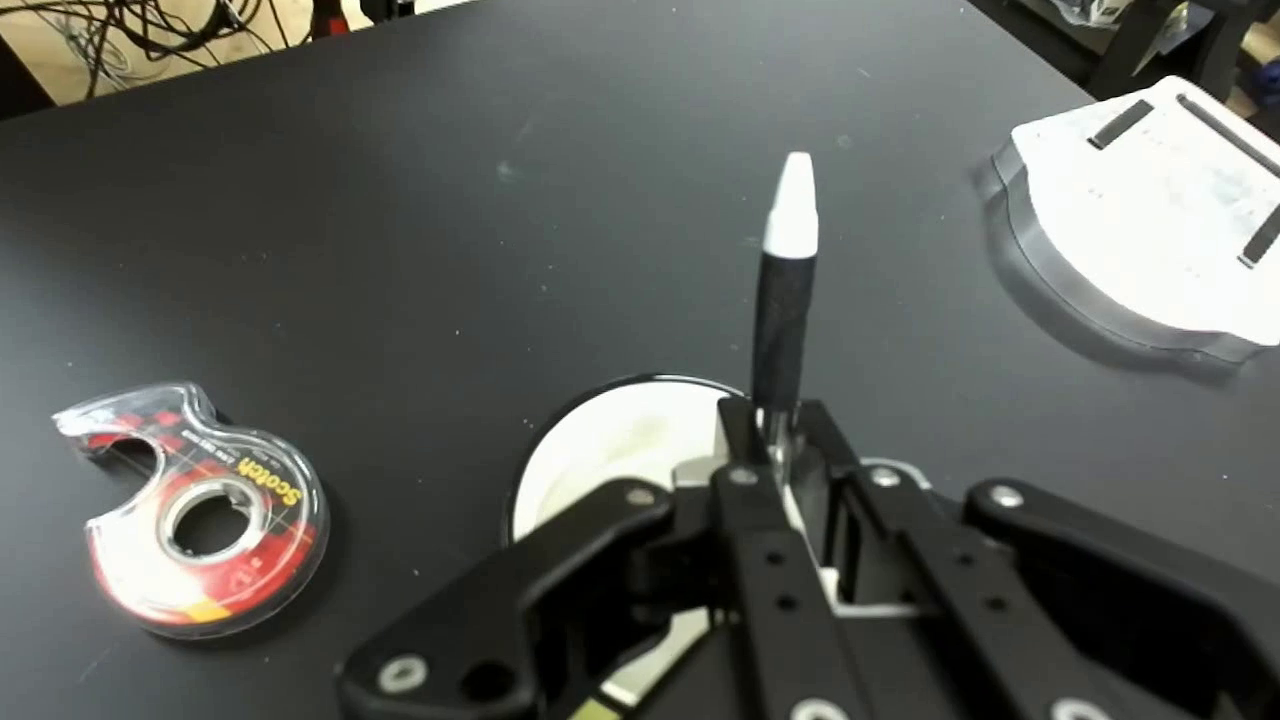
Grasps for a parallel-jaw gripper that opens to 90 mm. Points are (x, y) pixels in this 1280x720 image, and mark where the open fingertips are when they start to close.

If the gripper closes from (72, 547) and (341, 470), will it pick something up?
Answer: Yes

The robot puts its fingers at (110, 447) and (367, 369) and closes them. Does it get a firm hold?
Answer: No

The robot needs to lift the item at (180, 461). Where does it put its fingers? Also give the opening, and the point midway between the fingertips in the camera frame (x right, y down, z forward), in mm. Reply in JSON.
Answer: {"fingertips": [[57, 562], [343, 453]], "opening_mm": 85, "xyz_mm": [-142, 46, 242]}

